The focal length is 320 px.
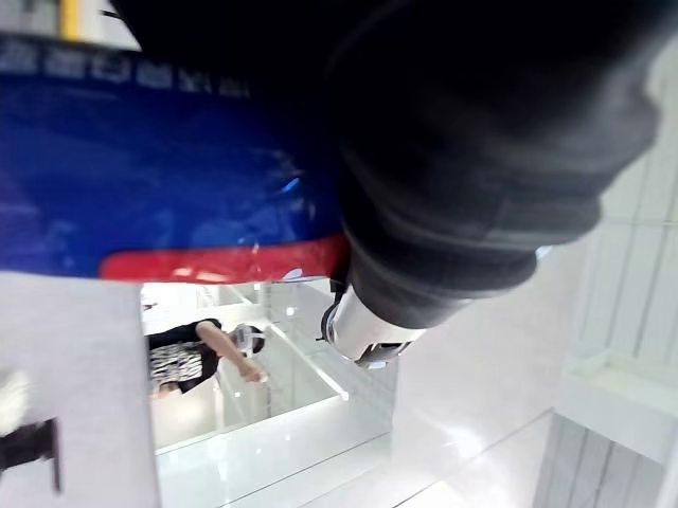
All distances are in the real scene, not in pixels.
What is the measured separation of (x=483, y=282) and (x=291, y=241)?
64 mm

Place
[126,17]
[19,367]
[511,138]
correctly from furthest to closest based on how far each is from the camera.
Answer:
1. [19,367]
2. [126,17]
3. [511,138]

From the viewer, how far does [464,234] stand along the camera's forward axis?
0.246ft

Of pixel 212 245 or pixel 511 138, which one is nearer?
pixel 511 138

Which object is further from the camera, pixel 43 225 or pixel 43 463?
pixel 43 463

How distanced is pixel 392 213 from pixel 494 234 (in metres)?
0.023

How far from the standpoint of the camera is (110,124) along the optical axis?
9.5cm

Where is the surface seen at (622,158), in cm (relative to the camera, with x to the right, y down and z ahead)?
(5.3, -2.1, 6.3)

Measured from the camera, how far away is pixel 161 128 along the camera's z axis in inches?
3.92

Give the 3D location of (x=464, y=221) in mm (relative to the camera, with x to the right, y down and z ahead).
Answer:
(26, -10, 72)

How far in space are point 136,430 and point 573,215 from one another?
2.315 feet

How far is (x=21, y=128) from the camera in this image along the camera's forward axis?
11.2 centimetres

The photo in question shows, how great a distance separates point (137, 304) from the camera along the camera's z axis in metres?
0.527

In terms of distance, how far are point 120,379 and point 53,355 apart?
0.325ft

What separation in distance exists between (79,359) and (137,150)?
1.832 feet

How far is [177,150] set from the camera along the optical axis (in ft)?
0.335

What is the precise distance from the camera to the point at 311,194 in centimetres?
10.6

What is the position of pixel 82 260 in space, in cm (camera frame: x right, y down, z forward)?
(-8.6, -0.2, 10.4)

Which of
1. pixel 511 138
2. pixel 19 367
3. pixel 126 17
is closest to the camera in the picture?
pixel 511 138

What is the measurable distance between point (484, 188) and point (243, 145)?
7.8 centimetres

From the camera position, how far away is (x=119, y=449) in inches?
21.64

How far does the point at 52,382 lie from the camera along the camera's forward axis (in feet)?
1.580

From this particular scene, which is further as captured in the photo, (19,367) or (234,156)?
(19,367)
